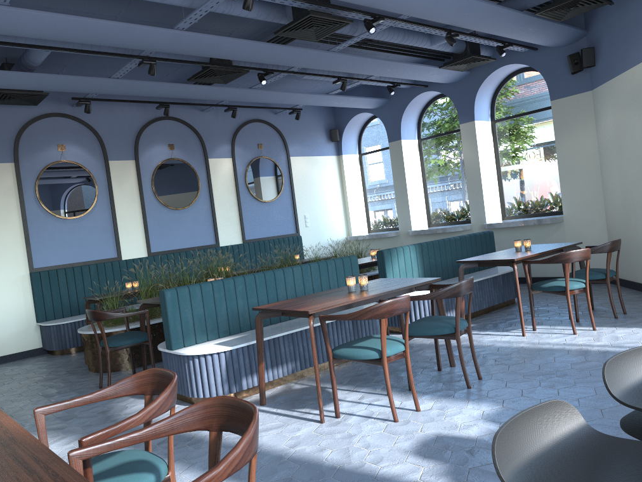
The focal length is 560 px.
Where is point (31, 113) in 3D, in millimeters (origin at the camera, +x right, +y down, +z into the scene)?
(-4082, -1789, 7936)

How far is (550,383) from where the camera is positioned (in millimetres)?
3998

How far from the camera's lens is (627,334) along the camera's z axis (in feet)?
16.6

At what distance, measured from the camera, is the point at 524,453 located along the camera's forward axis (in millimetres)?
1217

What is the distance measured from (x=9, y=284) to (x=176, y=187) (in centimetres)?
287

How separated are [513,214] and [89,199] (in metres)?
6.73

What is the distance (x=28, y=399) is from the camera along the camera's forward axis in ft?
17.7

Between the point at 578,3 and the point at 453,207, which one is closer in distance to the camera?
the point at 578,3

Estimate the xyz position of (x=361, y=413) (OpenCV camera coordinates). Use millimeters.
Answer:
(276, 1183, 3856)

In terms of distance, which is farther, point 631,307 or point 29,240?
point 29,240

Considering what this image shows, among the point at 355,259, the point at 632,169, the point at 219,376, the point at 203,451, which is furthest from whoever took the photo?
the point at 632,169

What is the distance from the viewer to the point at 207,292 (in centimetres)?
481

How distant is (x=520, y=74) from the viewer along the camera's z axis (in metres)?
9.01

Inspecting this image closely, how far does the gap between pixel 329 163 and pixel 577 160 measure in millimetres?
4969

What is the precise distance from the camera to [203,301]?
188 inches

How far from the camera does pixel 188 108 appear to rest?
952cm

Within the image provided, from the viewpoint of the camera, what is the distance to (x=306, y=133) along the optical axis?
11.2m

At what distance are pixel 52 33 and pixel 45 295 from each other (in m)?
3.99

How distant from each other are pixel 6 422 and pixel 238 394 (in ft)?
8.53

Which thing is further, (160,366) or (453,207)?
(453,207)

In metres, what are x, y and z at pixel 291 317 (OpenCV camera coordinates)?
(-0.28, 0.73, 5.36)

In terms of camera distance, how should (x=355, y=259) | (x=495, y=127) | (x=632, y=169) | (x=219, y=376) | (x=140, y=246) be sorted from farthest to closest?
1. (x=495, y=127)
2. (x=140, y=246)
3. (x=632, y=169)
4. (x=355, y=259)
5. (x=219, y=376)

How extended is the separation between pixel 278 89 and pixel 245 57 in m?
3.92
